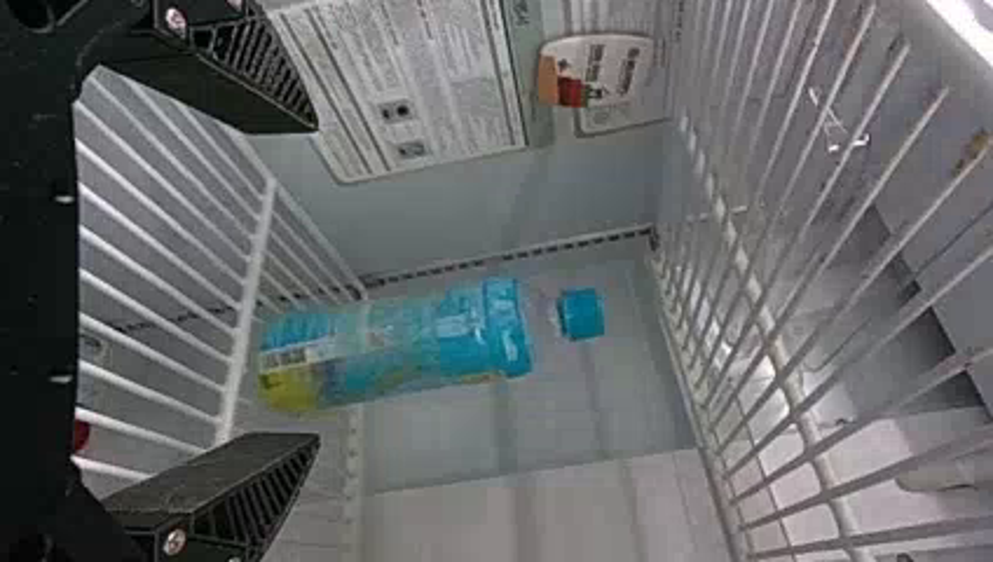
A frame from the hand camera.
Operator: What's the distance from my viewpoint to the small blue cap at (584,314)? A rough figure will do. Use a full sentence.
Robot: The z-distance from the camera to the small blue cap at (584,314) is 29 cm.
